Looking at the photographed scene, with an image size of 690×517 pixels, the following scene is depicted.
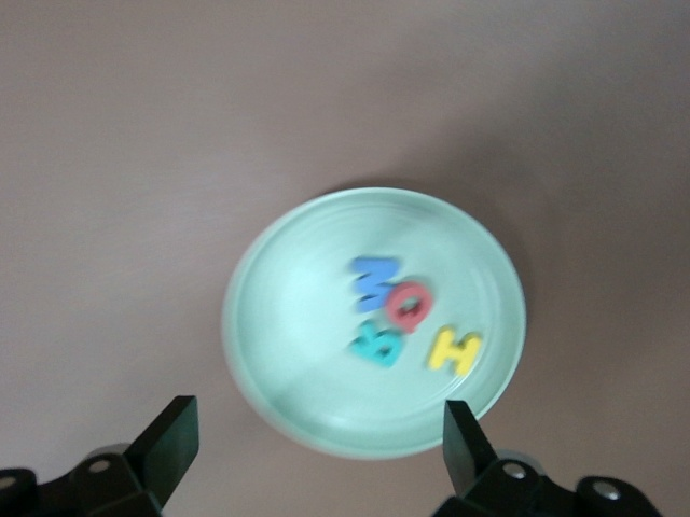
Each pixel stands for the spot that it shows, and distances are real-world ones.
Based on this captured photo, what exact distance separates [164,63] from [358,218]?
15.7 cm

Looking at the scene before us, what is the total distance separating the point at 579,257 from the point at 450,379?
0.126 m

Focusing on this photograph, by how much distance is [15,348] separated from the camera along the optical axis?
32.1 centimetres

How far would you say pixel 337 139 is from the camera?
27.2 cm

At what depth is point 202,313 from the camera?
0.310 meters

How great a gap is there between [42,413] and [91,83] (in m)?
0.262

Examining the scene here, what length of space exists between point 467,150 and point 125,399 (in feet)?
1.053

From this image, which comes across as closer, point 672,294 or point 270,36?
point 270,36

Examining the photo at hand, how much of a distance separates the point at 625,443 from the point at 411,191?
270mm

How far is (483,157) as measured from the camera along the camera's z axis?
0.274m

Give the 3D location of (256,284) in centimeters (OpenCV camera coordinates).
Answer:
(-6.4, 1.5, 28.8)

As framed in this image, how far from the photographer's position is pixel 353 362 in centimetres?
31.2

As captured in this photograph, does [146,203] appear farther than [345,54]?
Yes

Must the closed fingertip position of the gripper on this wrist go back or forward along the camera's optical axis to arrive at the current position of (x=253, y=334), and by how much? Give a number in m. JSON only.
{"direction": "forward", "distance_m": 0.134}

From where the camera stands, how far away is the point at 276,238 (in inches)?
10.75

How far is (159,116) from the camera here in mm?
270

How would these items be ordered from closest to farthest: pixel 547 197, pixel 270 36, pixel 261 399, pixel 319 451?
1. pixel 270 36
2. pixel 547 197
3. pixel 261 399
4. pixel 319 451

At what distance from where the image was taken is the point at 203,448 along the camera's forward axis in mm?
345

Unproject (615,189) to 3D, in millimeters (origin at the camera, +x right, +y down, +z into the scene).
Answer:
(179, -50, 278)

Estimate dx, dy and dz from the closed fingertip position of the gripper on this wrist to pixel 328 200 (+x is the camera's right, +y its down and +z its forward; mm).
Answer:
(-2, -101, 95)

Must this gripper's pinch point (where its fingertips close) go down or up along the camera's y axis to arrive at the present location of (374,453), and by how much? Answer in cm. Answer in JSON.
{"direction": "down", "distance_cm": 7.9}

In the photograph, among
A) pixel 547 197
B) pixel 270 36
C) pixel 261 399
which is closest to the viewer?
pixel 270 36

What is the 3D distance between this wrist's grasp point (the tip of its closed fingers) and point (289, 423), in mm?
158

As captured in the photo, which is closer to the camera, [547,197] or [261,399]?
[547,197]

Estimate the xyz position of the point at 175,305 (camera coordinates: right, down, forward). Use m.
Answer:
(-0.128, 0.031, 0.309)

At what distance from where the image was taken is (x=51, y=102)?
10.58 inches

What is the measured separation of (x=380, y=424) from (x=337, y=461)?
0.058m
